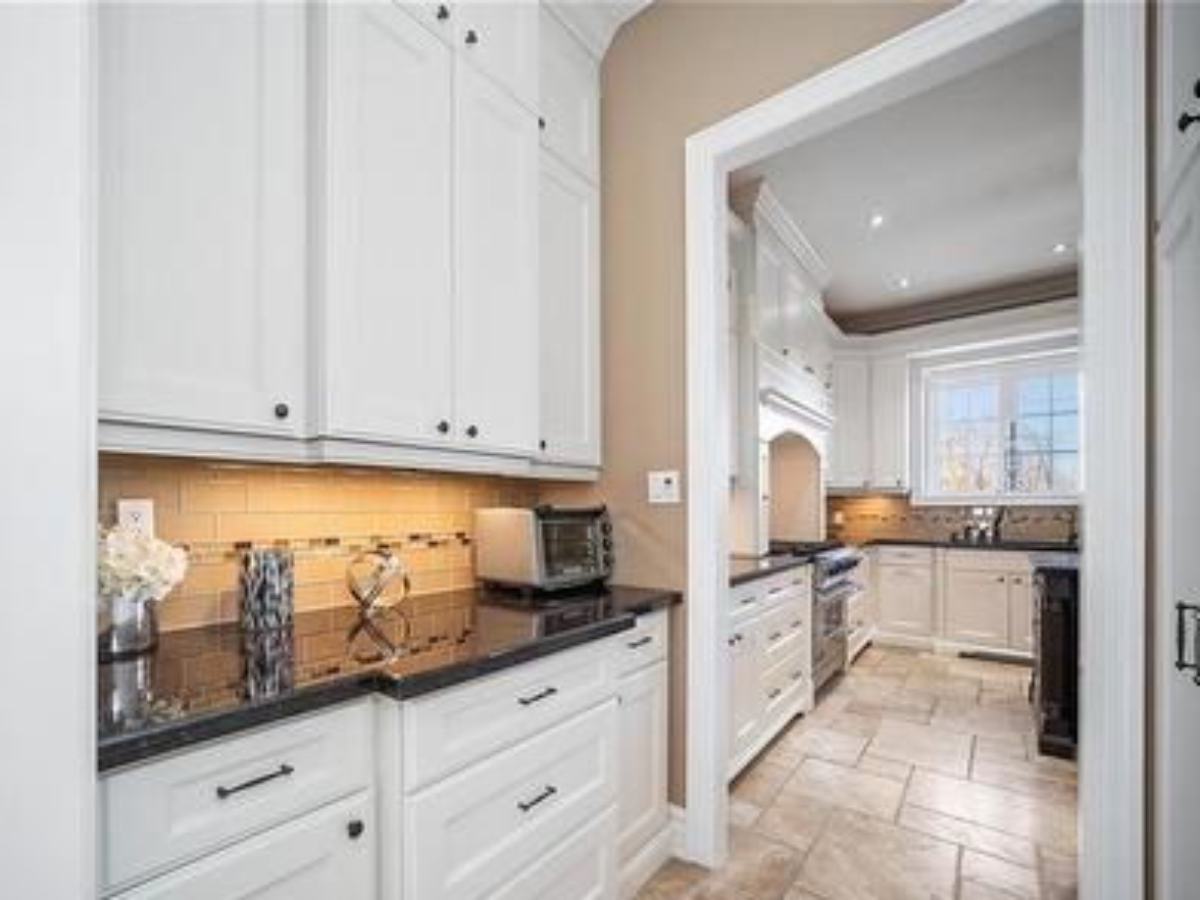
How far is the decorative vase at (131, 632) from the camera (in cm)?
121.5
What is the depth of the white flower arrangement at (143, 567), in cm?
116.3
